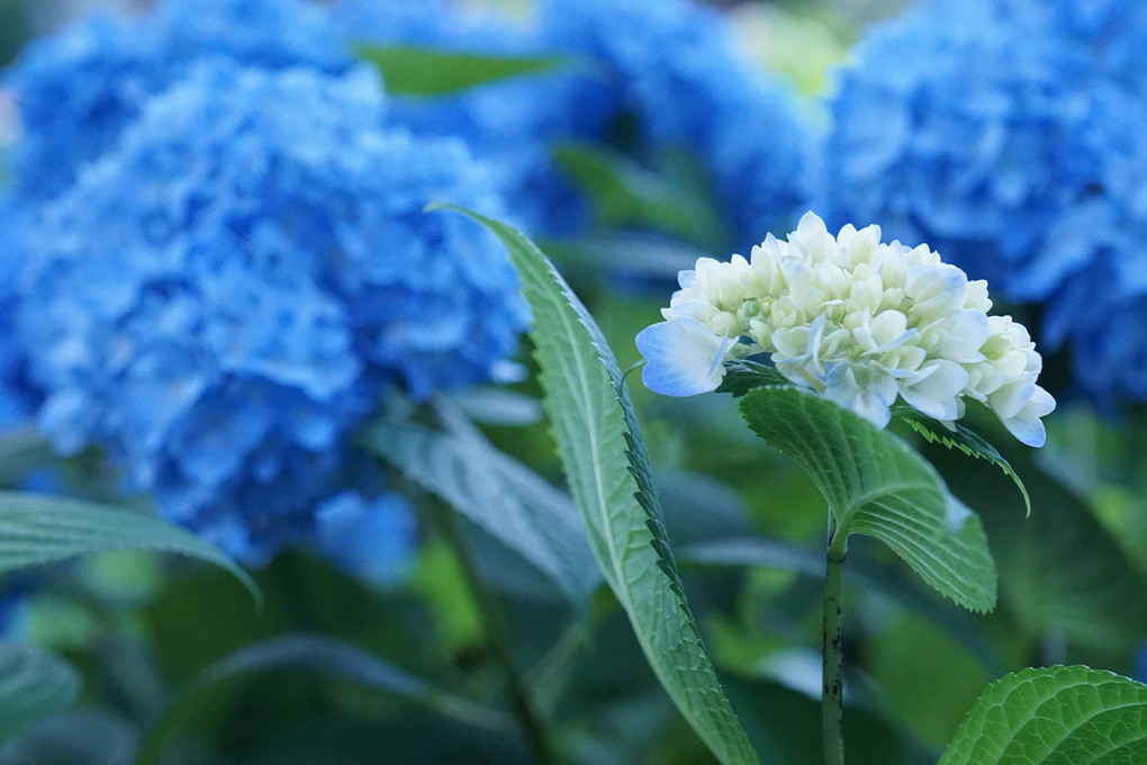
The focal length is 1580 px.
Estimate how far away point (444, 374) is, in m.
0.58
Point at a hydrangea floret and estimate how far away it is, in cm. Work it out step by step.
Position in the image: (850, 330)
Opposite edges: (671, 302), (1039, 360)
Size in pixels = sqrt((1039 - 671)**2 + (360 - 302)**2) = 373 px
True size ~ 8.1 cm
Distance = focal length * true size / size in pixels = 1580 * 8.1 / 373 = 34.3 cm
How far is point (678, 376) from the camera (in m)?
0.35
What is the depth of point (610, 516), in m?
0.39
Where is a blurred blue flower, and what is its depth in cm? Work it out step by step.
Position in the image: (263, 297)
Opposite edges: (60, 449), (445, 138)
Size in pixels = sqrt((445 - 60)**2 + (449 - 138)**2) = 495 px
True size ~ 17.9 cm
Distance = focal length * true size / size in pixels = 1580 * 17.9 / 495 = 57.1 cm
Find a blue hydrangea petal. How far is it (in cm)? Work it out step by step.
Position in the image: (682, 357)
Opposite edges: (638, 349), (723, 361)
Size in pixels = sqrt((723 - 638)**2 + (361 - 349)**2) = 86 px
True size ~ 1.9 cm
Distance = focal length * true size / size in pixels = 1580 * 1.9 / 86 = 34.9 cm
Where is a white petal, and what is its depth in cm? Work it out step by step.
Position in the image: (935, 389)
Opposite edges: (909, 404), (966, 371)
Size in pixels = sqrt((966 - 909)**2 + (404 - 371)**2) = 66 px
True size ~ 1.4 cm
Distance = focal length * true size / size in pixels = 1580 * 1.4 / 66 = 33.5 cm
